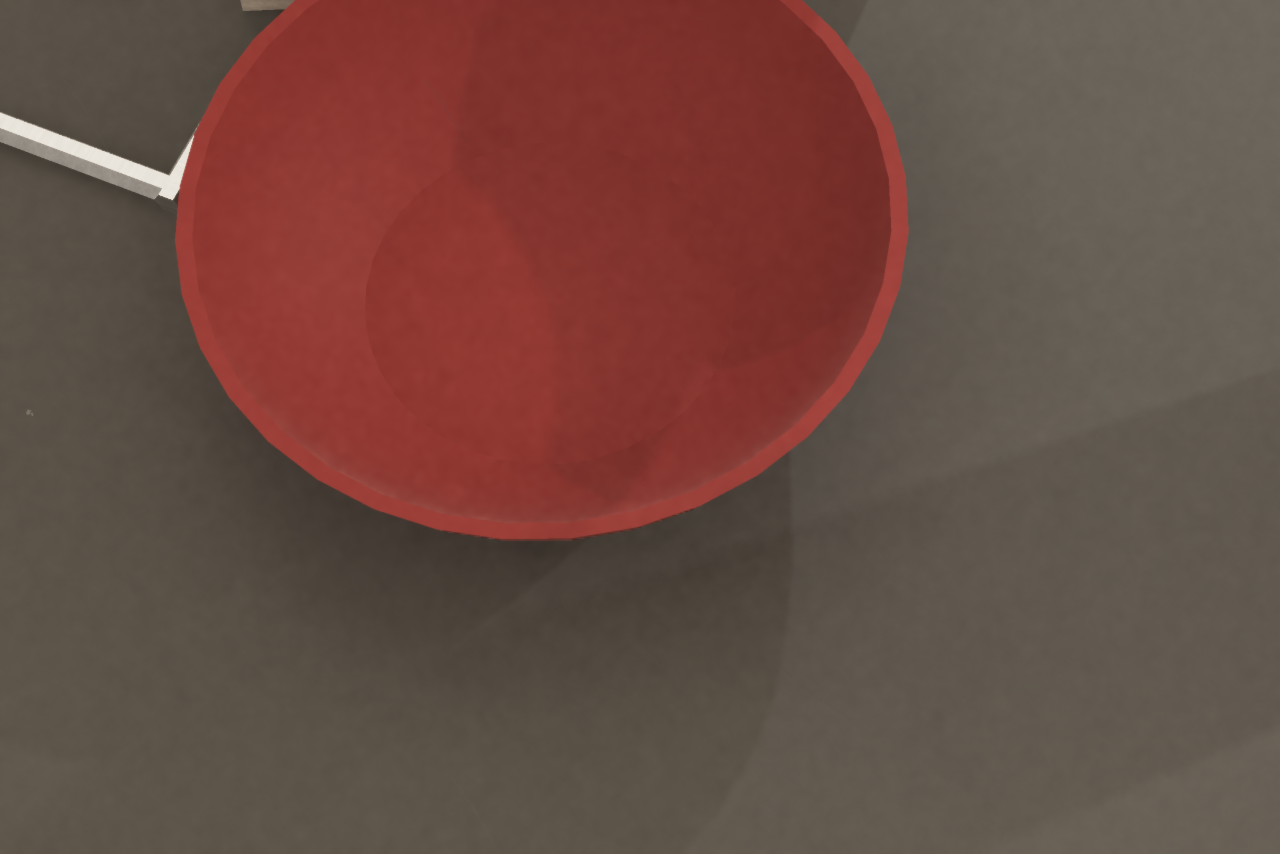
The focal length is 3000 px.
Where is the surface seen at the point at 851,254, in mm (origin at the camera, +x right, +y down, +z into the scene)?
(38, -31, 538)

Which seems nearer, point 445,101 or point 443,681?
point 443,681

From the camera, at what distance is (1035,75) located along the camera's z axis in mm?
583

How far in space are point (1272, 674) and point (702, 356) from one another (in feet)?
0.383

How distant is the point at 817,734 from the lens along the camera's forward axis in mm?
520

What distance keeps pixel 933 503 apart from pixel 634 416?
0.185 ft

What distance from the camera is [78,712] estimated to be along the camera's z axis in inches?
20.67

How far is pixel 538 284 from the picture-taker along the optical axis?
55.9 cm

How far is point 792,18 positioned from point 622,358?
0.069 meters

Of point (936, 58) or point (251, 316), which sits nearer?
point (251, 316)

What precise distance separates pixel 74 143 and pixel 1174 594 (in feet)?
0.732

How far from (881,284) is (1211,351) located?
7.2cm

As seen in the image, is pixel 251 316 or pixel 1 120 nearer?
pixel 251 316

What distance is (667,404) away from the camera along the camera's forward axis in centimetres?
54.6

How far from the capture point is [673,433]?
1.776 feet

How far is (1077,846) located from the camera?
0.510 metres

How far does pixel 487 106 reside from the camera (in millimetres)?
571

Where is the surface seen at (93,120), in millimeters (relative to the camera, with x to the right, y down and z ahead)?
(-106, -59, 582)

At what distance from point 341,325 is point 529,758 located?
0.090 m

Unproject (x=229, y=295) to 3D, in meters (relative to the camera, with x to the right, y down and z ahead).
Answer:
(-0.073, -0.023, 0.533)

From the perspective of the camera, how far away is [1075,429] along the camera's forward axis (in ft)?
1.795
